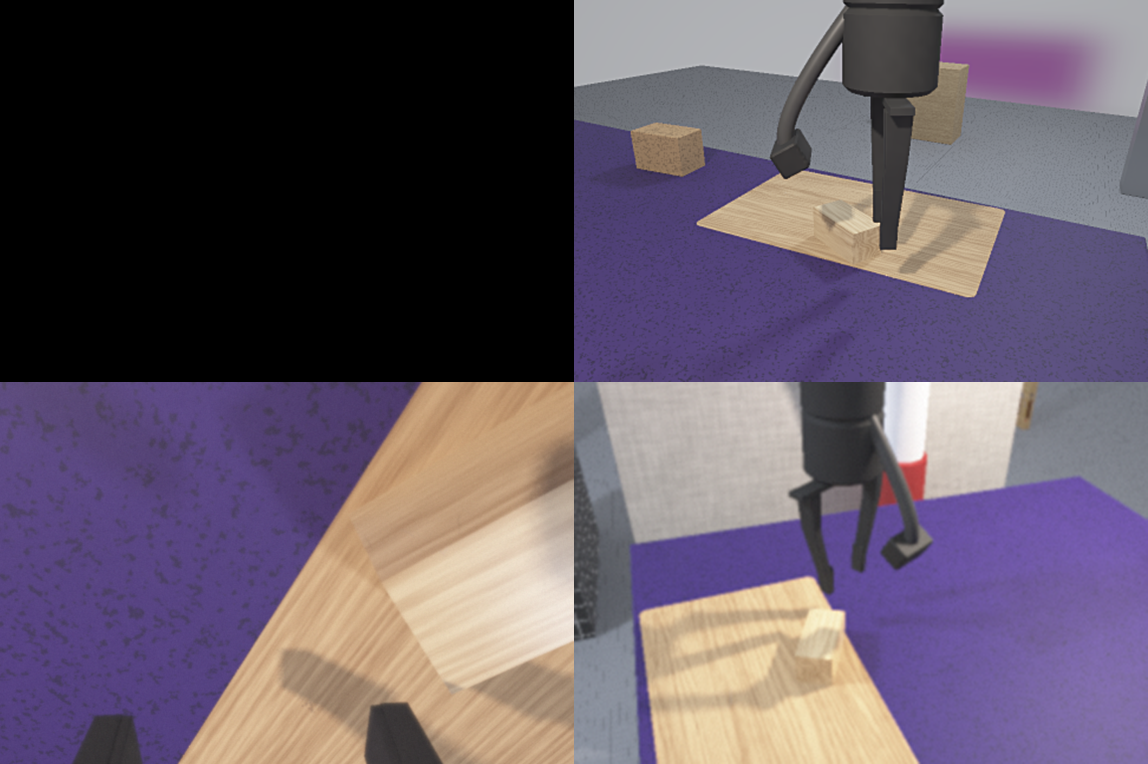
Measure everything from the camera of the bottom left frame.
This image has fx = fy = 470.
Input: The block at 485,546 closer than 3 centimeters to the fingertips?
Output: No.
